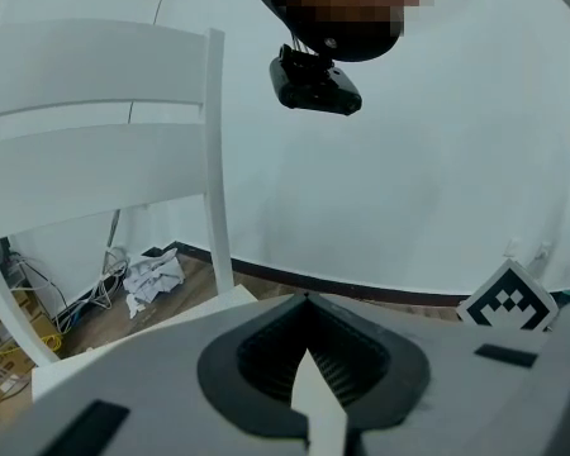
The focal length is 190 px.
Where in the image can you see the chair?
(84, 172)

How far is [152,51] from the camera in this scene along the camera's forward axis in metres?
0.138

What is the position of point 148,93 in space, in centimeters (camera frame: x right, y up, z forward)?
(-15.5, 14.3, 15.9)

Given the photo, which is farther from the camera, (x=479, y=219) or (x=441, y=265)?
(x=441, y=265)

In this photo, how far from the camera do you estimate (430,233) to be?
0.649 metres

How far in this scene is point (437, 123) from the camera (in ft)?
1.568

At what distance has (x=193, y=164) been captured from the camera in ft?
0.757

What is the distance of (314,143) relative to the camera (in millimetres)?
634

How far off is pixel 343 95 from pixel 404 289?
0.894 m

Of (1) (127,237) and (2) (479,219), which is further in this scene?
(1) (127,237)

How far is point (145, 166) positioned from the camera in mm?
190

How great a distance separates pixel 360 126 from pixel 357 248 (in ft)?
1.582

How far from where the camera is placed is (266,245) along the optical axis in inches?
34.54

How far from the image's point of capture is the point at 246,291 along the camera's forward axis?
358 millimetres

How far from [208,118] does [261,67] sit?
555mm

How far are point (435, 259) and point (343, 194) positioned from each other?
500 mm

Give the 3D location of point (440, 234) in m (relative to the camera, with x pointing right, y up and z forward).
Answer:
(0.623, -0.044, 0.639)
